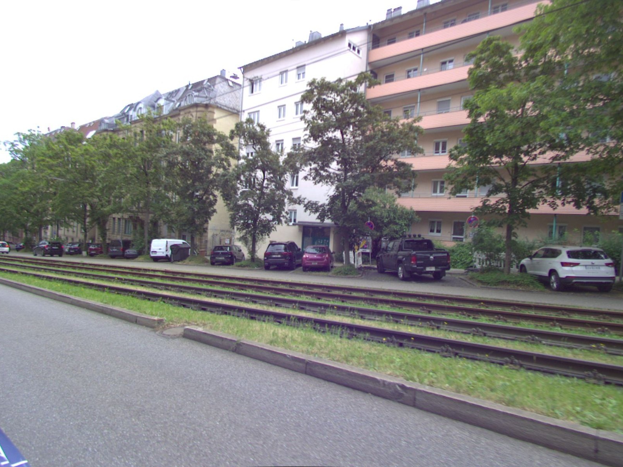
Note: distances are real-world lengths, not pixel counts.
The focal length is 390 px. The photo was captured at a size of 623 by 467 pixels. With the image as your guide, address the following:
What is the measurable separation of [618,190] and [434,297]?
1123cm

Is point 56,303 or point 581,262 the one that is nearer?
point 56,303

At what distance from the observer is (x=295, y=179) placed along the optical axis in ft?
100

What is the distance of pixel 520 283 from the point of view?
575 inches

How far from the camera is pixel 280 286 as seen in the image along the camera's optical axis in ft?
42.1

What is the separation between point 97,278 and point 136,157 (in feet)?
61.4

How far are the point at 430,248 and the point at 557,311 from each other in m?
10.0

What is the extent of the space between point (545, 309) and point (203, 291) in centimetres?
819

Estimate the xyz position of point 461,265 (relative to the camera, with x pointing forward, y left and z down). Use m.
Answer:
(21.98, -8.36, 1.74)

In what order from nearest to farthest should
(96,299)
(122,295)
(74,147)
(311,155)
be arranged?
1. (96,299)
2. (122,295)
3. (311,155)
4. (74,147)

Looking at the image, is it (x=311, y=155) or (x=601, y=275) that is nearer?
(x=601, y=275)

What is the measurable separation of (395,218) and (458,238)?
3917 millimetres

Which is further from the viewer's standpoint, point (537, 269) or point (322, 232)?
point (322, 232)

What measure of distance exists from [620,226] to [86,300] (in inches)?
886

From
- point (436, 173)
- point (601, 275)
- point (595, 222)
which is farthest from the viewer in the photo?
point (436, 173)

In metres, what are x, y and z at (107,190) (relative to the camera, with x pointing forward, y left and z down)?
(38.42, 20.58, -4.25)

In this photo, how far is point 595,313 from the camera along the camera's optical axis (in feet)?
25.5

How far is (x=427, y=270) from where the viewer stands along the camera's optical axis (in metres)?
16.8

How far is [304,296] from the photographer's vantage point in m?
10.3

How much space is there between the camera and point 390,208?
25.2 metres

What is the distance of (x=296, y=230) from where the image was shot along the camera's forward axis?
3005 cm

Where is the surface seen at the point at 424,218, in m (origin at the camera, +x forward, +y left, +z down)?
(28.22, -8.11, -1.03)

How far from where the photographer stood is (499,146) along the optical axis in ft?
45.8
